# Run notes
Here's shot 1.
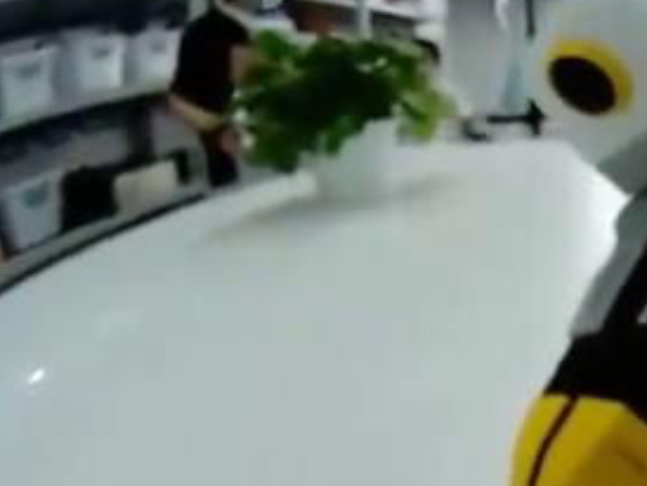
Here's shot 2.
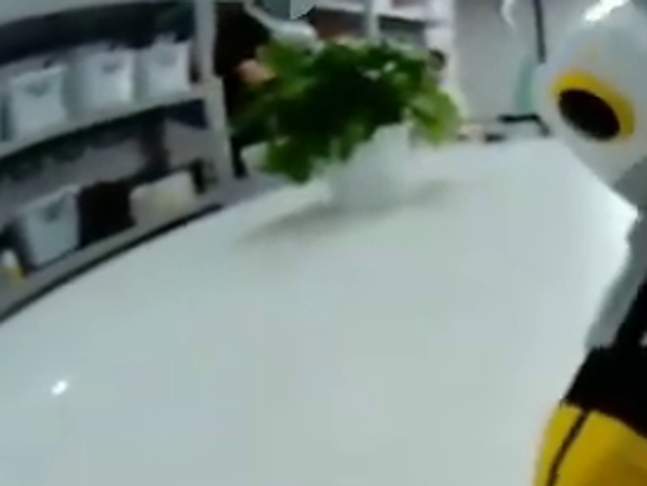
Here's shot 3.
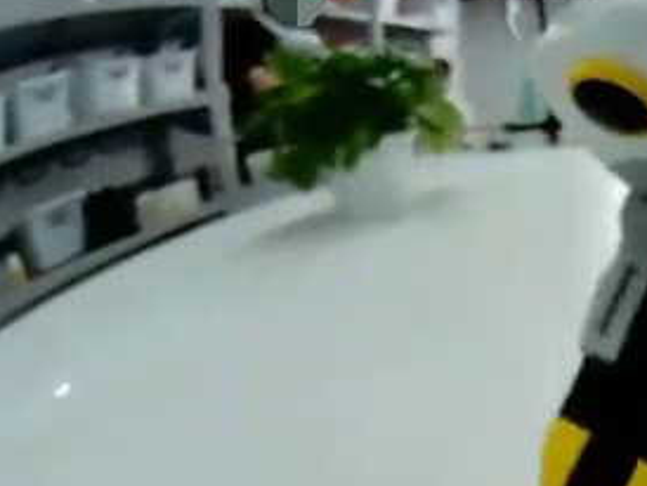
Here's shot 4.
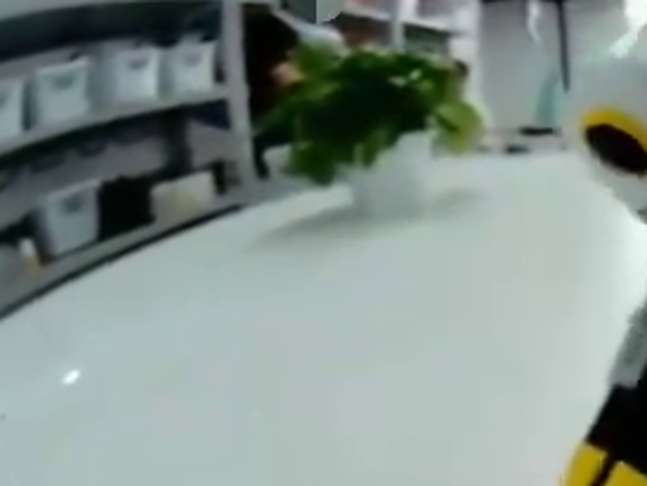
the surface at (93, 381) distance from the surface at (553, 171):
110.2 cm.
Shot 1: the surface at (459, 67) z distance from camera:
494.7 cm.
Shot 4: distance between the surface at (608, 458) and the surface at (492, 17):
551.2 cm.
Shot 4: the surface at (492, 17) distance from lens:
479.9 cm.
